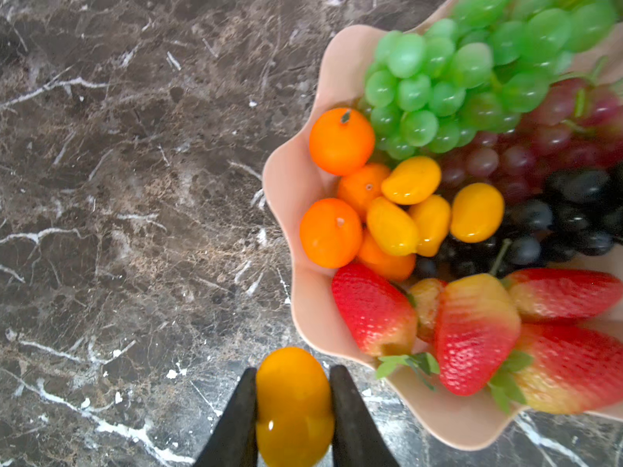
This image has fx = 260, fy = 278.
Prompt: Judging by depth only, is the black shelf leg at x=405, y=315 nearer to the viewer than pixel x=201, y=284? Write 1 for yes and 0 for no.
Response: Not in the image.

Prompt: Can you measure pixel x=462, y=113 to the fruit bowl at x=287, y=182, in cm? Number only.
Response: 11.1

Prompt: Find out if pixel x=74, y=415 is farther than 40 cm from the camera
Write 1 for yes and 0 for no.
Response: 0

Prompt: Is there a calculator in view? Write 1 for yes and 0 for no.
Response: 0

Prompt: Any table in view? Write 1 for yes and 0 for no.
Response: 1

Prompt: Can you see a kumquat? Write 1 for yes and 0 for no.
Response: 1

